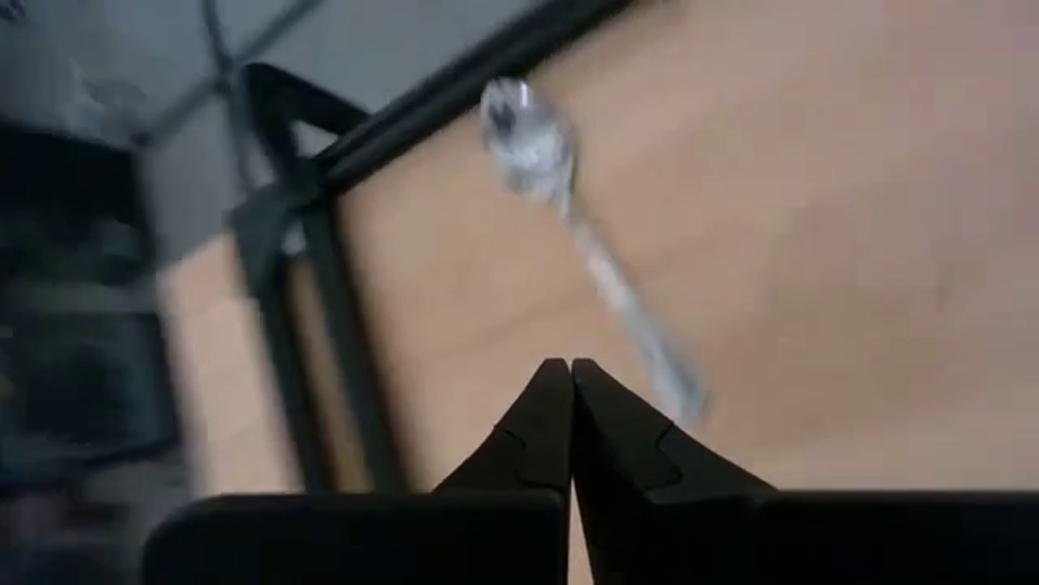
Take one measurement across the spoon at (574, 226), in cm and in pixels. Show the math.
Physical span ≈ 17.7 cm
Edge pixels: (498, 80), (673, 416)
Span in pixels = √((673 − 498)² + (416 − 80)²) = 379 px
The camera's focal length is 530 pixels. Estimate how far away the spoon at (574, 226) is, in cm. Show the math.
Depth = focal length × physical span ÷ span in pixels = 530 × 17.7 ÷ 379 = 24.8 cm
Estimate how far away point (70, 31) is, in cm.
235.3
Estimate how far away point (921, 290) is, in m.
0.19
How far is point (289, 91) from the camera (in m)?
0.34
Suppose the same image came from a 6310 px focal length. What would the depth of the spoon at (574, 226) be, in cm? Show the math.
Depth = focal length × physical span ÷ span in pixels = 6310 × 17.7 ÷ 379 = 294.7 cm
